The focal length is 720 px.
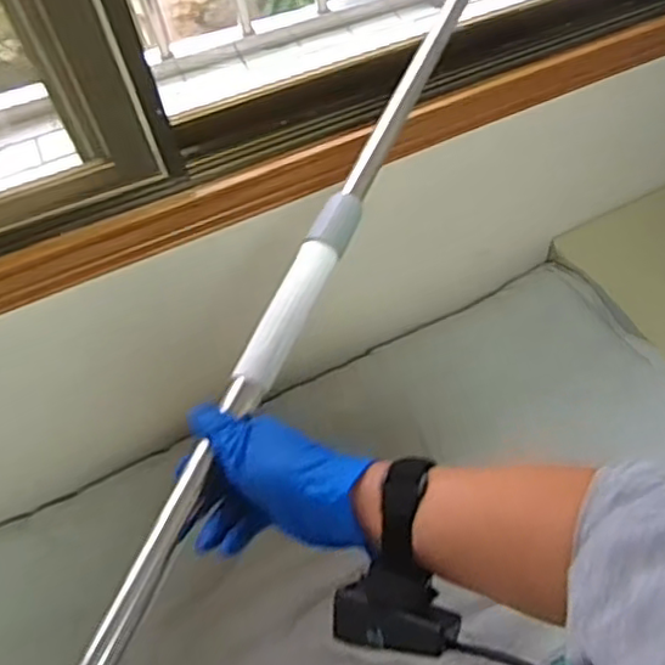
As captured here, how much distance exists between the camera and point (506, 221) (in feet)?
4.870

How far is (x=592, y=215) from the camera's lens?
1.475m

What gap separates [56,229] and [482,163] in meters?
0.814

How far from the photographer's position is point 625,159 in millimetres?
1422

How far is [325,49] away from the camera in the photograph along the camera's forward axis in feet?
3.646

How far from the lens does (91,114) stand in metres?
0.834

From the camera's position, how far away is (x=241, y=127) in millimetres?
962

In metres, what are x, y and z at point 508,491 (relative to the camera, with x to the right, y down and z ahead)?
(0.106, 0.086, 0.431)

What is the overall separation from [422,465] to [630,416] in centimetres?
86.3

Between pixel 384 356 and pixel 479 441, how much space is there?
0.224 metres

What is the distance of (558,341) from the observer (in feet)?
4.135

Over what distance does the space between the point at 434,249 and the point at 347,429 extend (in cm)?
44.2

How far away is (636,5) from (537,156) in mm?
412

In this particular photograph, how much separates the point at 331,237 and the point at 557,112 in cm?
98.0

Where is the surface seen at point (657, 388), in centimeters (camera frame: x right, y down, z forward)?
(57.1, 9.1, 122.0)

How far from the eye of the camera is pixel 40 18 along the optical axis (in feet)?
2.381

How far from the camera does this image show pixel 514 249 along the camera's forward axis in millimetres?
1505

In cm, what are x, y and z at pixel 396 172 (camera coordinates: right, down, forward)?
(13.6, -33.1, 141.7)
